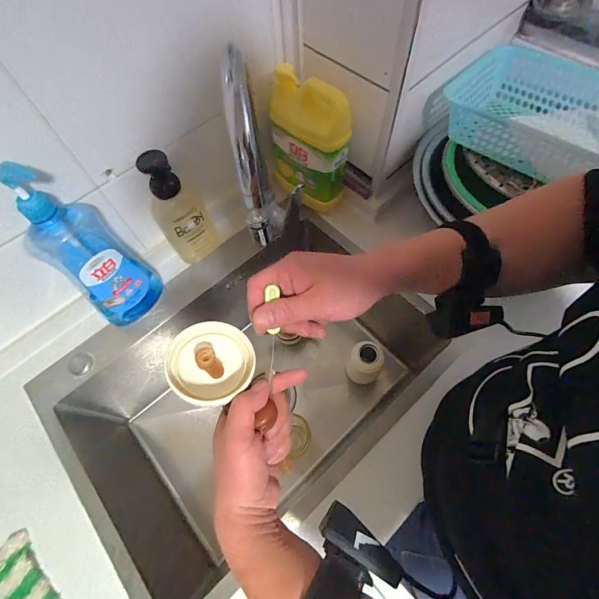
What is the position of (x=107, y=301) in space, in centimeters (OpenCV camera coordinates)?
(-30.2, 0.4, 51.2)

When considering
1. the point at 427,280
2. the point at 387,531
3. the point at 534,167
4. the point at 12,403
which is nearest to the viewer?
the point at 427,280

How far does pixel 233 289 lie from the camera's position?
0.657 metres

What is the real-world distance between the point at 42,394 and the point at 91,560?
0.849 ft

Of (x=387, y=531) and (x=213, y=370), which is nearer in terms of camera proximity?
(x=213, y=370)

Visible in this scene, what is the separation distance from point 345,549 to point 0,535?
509mm

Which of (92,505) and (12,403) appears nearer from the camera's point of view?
(92,505)

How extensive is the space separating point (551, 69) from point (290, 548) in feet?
2.510

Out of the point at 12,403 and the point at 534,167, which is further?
the point at 12,403

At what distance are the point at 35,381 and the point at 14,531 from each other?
0.213m

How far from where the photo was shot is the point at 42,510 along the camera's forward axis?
461 mm

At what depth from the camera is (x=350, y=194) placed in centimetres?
64.3

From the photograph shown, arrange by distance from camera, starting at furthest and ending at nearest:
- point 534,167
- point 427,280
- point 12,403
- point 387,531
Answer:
point 12,403 > point 534,167 > point 387,531 > point 427,280

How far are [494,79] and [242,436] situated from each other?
2.213ft

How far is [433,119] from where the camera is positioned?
57.2 centimetres

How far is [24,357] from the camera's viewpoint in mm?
558

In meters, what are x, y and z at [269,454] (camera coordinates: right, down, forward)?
(-0.030, 0.150, 0.311)

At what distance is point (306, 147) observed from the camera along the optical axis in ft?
1.806

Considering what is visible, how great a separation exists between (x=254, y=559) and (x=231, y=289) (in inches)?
18.77

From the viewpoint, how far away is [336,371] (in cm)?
71.2

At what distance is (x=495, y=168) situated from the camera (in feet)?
1.656

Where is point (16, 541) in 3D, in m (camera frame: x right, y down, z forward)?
(-0.382, 0.327, 0.429)

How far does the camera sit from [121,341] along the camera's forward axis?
57.1cm
